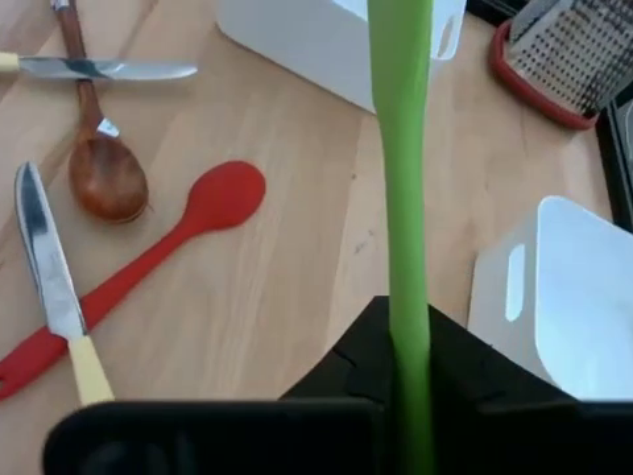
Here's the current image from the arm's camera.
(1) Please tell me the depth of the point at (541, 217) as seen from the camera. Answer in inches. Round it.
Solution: About 12 in
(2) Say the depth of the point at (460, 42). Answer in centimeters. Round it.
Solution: About 48 cm
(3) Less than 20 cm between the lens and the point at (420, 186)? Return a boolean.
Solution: True
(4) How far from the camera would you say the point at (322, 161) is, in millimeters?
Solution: About 343 mm
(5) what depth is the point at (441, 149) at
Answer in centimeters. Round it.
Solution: About 39 cm
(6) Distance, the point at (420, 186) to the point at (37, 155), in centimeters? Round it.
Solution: About 27 cm
